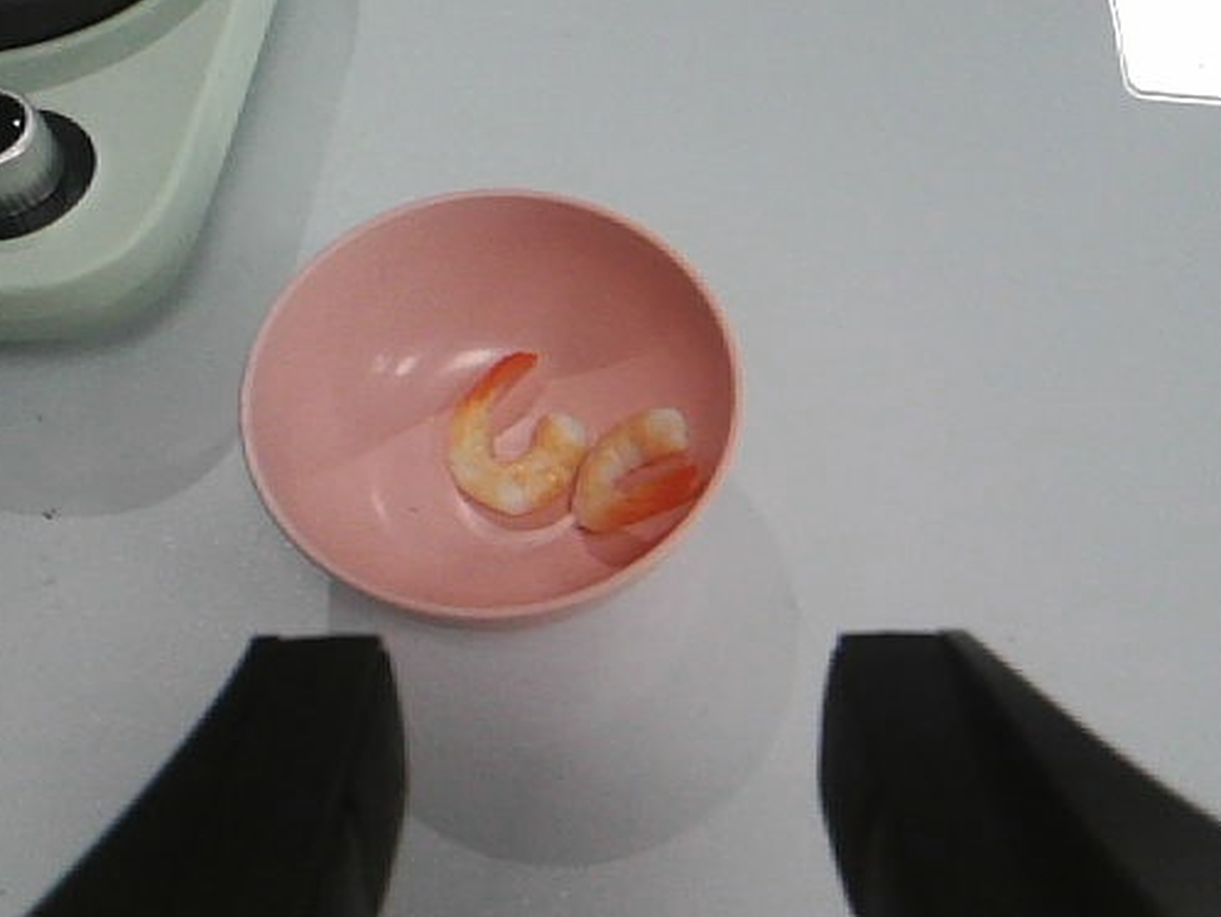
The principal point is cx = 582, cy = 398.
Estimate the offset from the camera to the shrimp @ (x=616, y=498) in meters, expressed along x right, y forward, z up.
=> 0.010, 0.355, -0.030
